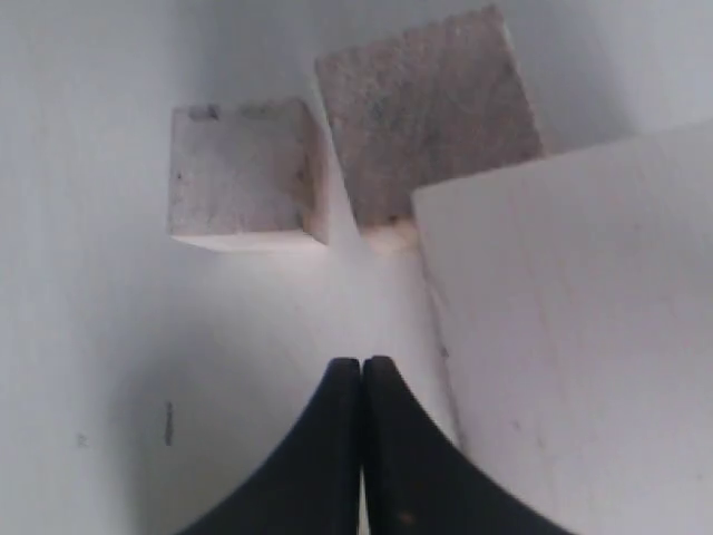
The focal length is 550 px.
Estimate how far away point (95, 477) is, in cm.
19.0
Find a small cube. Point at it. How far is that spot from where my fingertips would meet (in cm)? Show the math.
Where the fingertips would meet: pixel (361, 401), depth ≈ 12.0 cm
Small cube: pixel (243, 186), depth ≈ 15.7 cm
Forward = object depth − fingertip depth = 15.7 − 12.0 = 3.7 cm
Right of the fingertips ≈ -3.3 cm
Down from the fingertips ≈ -5.1 cm
Total distance = √(forward² + right² + down²) = √(3.7² + (-3.3)² + (-5.1)²) = 7.1 cm
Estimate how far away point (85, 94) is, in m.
0.216
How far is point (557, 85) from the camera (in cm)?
18.7
